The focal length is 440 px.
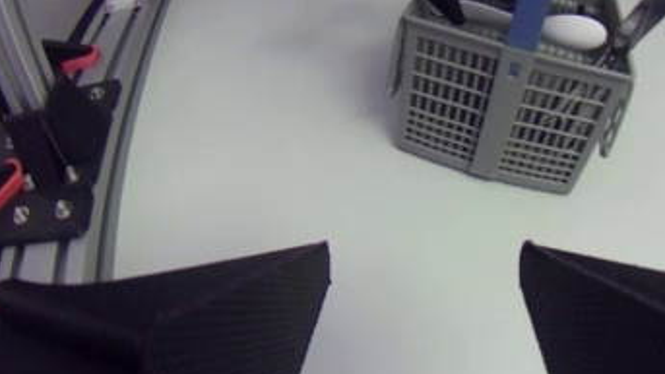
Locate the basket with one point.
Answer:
(495,103)

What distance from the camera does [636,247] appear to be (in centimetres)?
26.6

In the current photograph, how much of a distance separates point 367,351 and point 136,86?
313 mm

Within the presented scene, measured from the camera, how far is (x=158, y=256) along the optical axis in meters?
0.287

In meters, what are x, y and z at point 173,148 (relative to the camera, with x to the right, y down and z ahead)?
(-0.135, -0.029, 0.355)

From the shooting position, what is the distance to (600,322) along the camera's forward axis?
0.065 meters

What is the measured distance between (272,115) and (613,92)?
27.0 cm

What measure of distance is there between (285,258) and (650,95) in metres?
0.469

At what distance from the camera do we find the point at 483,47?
241 mm

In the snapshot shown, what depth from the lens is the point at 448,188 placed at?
0.316 meters

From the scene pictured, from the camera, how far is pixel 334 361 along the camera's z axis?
239 millimetres

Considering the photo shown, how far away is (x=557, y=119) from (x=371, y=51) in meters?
0.231

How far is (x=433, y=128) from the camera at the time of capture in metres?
0.309

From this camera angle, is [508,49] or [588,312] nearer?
[588,312]

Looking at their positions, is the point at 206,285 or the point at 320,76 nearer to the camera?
the point at 206,285

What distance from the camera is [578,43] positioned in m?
0.244

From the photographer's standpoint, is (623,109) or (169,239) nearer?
(623,109)

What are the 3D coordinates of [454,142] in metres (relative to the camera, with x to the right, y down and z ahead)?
(0.087, -0.032, 0.306)
